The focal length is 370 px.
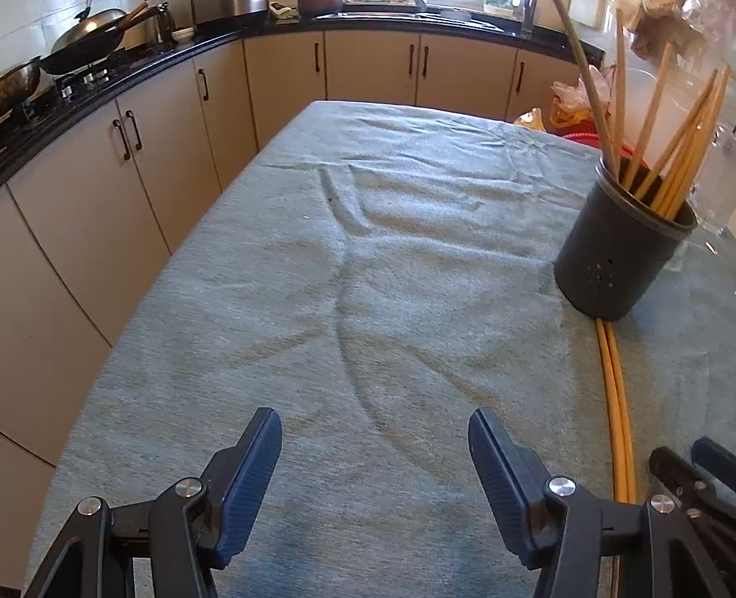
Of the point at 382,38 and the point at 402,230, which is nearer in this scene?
the point at 402,230

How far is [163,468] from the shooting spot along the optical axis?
15.5 cm

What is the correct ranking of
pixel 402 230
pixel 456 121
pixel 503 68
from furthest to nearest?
pixel 503 68
pixel 456 121
pixel 402 230

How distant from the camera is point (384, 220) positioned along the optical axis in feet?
0.962

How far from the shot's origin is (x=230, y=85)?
1.196 meters

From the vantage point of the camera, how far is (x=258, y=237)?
27.7 cm

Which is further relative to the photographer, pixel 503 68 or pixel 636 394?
pixel 503 68

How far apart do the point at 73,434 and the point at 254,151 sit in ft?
5.385

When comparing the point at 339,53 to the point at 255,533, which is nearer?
the point at 255,533

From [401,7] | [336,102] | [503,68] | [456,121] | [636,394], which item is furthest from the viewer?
[401,7]

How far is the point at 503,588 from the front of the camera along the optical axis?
12.1cm

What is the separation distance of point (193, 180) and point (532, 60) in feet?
4.315

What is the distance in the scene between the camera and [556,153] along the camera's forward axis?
42.0 centimetres

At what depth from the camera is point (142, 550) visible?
0.058 metres

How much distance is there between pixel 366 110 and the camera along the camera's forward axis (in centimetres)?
47.1

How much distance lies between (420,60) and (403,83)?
0.122 m

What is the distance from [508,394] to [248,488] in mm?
157

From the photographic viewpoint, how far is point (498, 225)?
0.297 meters

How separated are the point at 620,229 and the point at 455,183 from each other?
18.5 cm

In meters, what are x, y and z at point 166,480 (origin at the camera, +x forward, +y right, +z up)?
(0.151, -0.106, -0.092)

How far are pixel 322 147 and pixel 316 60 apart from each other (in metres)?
1.149

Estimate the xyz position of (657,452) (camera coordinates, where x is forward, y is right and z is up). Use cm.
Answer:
(14.8, 16.9, -8.7)

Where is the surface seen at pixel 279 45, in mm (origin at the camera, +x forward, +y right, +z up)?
(1176, -360, 1023)
